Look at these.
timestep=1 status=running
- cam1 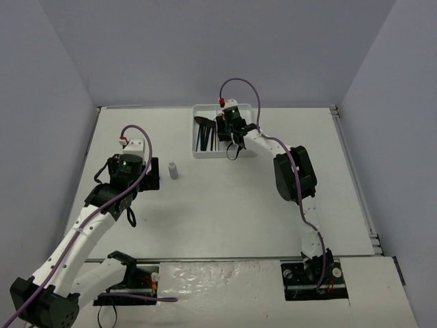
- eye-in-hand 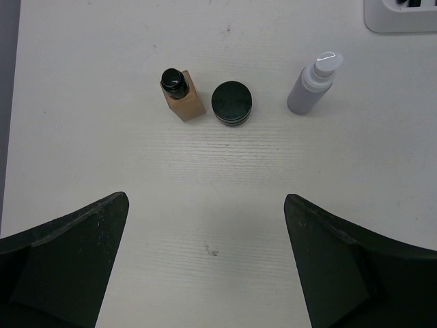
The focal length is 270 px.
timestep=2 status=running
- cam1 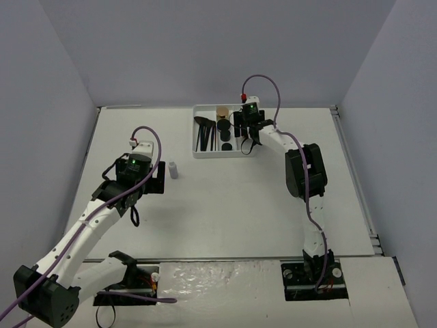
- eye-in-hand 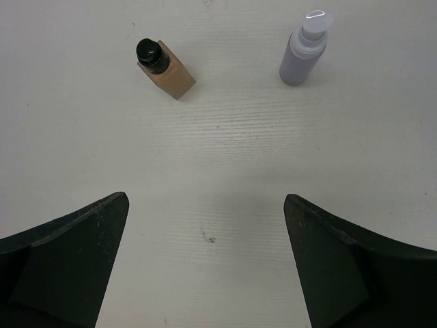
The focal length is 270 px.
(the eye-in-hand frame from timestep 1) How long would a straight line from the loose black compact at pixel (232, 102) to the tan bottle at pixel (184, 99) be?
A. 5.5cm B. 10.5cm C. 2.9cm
A
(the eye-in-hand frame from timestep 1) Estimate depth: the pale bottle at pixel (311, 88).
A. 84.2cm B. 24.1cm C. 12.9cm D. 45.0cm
B
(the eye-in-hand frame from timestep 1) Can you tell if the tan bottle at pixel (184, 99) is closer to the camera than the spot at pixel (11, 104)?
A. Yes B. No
A
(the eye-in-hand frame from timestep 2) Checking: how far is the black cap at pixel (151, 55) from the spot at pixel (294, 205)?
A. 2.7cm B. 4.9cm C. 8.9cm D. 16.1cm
D
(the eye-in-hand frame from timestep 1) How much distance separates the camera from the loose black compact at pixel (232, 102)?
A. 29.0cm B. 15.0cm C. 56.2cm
A
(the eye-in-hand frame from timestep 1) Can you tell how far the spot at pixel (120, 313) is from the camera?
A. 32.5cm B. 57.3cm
A
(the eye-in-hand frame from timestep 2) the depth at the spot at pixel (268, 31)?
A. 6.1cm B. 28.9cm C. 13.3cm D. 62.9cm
B
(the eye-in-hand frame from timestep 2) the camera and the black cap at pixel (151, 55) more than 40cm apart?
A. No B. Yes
A
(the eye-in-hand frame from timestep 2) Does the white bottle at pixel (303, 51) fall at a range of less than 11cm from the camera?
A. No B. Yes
A
